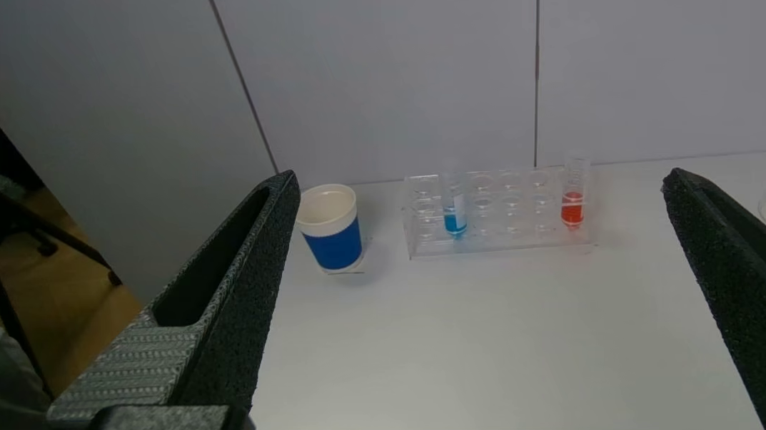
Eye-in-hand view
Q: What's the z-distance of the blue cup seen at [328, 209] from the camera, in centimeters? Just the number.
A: 56.2
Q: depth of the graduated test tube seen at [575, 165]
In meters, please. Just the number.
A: 0.685
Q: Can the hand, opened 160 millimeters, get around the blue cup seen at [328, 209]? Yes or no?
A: yes
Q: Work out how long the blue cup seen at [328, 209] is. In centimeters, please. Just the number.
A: 10.9
